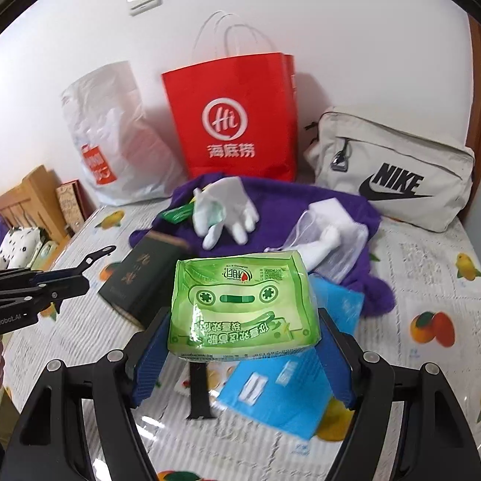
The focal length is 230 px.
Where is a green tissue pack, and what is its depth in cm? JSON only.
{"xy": [249, 306], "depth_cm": 10.8}
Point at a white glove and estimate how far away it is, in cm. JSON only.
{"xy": [225, 204], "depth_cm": 36.3}
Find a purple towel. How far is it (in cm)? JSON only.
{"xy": [280, 202], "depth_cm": 41.1}
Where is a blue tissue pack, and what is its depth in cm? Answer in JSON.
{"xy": [286, 393], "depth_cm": 15.4}
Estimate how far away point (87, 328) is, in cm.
27.7
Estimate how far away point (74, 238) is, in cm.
44.1
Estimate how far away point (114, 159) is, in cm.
37.1
